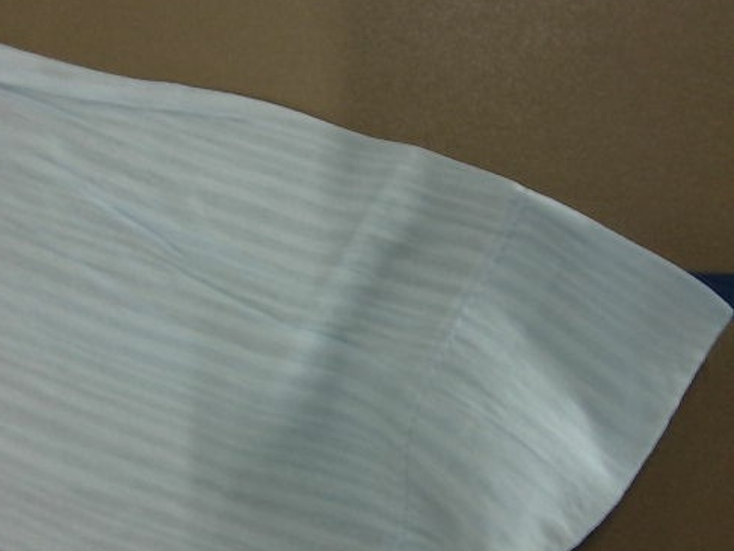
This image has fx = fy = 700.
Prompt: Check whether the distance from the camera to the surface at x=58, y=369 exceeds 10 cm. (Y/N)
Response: Y.

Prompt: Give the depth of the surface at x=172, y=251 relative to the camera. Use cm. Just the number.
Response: 17.1

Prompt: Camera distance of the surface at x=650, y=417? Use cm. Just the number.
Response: 15.2

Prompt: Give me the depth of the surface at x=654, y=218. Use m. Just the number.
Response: 0.155

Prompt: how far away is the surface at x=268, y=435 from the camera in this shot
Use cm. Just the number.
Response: 16.5

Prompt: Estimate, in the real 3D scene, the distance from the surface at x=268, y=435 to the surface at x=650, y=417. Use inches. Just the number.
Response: 3.4

